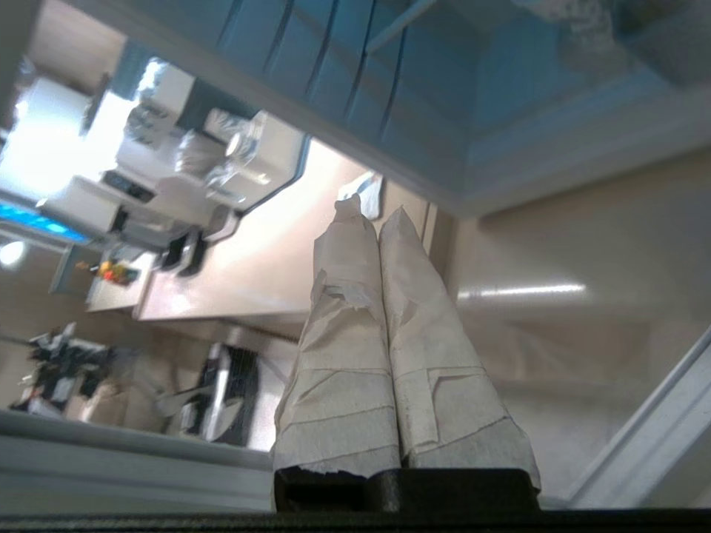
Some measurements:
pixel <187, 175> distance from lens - 1.197 metres
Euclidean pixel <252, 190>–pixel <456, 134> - 0.685 metres
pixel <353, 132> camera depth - 0.447 metres
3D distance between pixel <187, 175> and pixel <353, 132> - 0.870 metres
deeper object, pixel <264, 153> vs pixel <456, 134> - pixel <264, 153>
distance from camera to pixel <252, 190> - 1.109 metres
